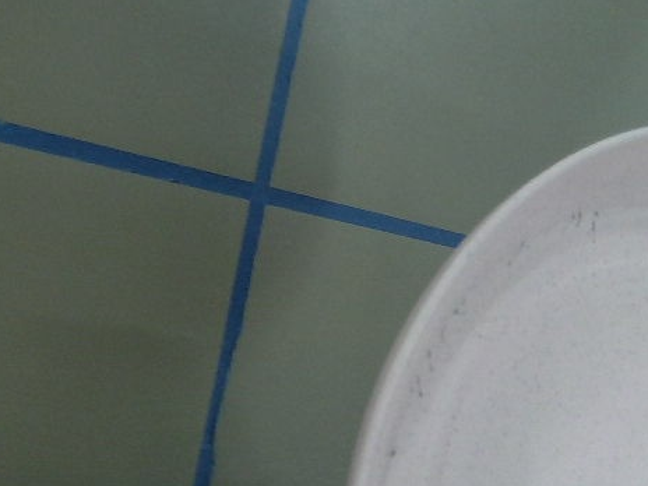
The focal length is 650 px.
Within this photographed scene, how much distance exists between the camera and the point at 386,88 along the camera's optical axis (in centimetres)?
39.1

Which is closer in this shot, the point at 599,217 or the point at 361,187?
the point at 599,217

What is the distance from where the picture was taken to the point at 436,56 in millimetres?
408

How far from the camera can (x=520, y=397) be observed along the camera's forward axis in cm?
19.3

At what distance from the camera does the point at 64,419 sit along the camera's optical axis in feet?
1.01

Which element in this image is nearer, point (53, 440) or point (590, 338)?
point (590, 338)

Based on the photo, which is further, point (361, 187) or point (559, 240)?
point (361, 187)

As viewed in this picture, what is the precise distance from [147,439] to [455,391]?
0.648 ft

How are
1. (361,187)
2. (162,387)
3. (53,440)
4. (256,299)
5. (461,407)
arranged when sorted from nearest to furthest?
(461,407), (53,440), (162,387), (256,299), (361,187)

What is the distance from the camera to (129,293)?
0.32 metres

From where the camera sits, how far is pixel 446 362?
18.3cm

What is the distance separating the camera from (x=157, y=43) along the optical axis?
32.8cm

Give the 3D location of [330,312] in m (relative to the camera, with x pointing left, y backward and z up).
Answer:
(-0.004, -0.374, -0.040)

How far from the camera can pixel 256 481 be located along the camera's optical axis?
13.91 inches

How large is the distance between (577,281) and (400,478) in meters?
0.08

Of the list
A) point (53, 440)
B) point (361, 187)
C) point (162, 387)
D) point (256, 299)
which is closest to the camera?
point (53, 440)

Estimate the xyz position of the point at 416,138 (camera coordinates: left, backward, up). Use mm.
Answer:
(-57, -401, 64)

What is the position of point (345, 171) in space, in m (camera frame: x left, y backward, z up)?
(-0.013, -0.378, 0.042)

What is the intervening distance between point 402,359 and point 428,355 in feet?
0.04

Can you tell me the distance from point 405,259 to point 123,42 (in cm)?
20.1

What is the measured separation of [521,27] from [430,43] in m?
0.08

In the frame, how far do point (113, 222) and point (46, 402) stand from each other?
0.09 metres

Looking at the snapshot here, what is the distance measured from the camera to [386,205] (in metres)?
0.39
